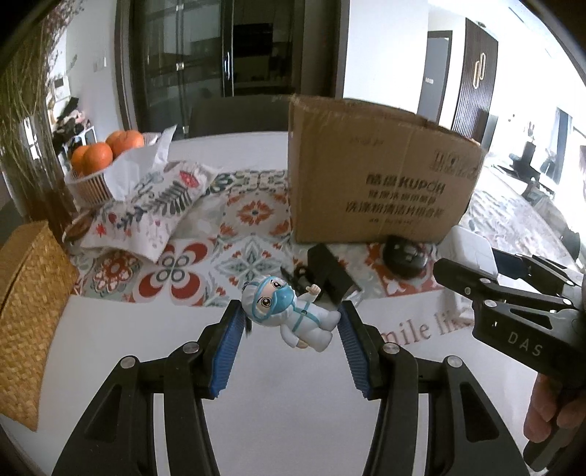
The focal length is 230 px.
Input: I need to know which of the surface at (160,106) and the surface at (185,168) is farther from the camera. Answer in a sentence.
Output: The more distant is the surface at (160,106).
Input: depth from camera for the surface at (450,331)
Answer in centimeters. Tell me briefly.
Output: Roughly 18.2 cm from the viewpoint.
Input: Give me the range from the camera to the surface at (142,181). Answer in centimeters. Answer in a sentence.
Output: It's roughly 24.2 cm from the lens.
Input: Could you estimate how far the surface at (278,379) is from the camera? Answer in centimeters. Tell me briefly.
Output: 15.8 cm from the camera.
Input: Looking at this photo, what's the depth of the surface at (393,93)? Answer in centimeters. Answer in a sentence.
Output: It's about 117.7 cm away.
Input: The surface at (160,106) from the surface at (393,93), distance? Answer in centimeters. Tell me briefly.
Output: Straight line: 168.1 cm.
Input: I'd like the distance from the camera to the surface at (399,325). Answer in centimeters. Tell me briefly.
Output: Roughly 19.2 cm.
